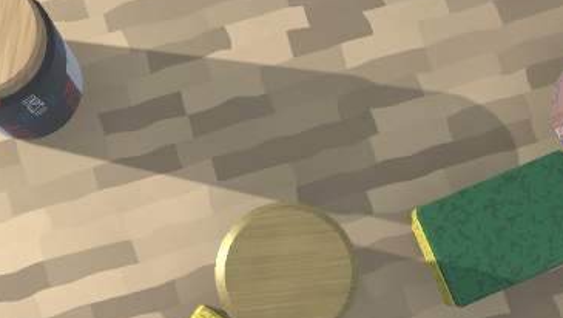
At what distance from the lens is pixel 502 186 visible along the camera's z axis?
0.445 m

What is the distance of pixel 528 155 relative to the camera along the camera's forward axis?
47.7 centimetres

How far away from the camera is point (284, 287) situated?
32.9 centimetres

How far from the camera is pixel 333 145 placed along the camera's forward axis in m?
0.468
